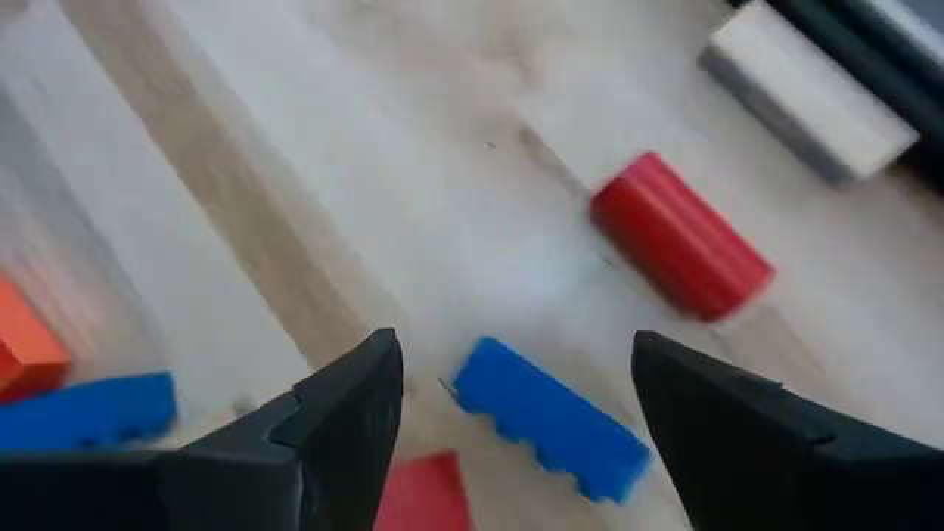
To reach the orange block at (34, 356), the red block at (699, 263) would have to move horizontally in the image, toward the left.
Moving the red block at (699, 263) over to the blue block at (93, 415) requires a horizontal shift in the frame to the left.
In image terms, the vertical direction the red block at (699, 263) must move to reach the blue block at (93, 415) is down.
